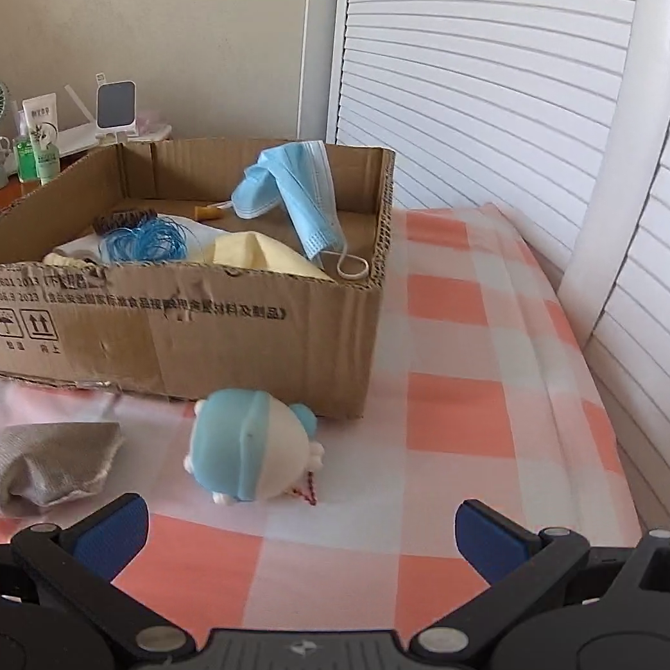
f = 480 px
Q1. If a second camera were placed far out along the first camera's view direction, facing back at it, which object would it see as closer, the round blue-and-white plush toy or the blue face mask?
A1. The blue face mask

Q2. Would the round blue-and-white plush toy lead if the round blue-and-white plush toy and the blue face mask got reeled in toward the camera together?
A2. Yes

